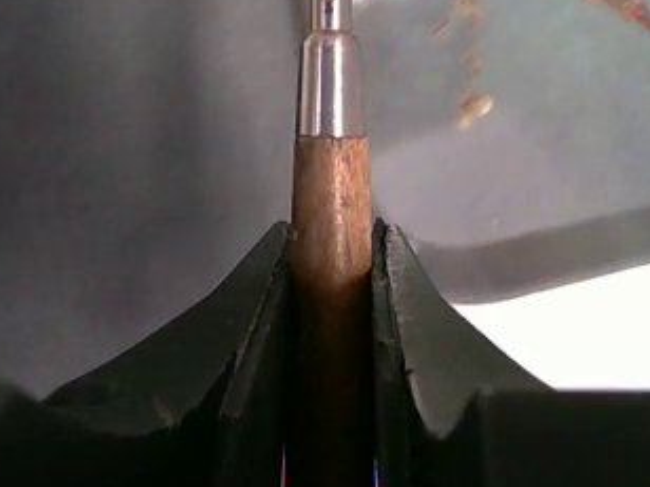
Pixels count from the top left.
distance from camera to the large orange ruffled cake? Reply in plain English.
This image doesn't seem to have a large orange ruffled cake in it.
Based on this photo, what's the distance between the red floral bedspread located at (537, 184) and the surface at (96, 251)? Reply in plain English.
There isn't a red floral bedspread in this view.
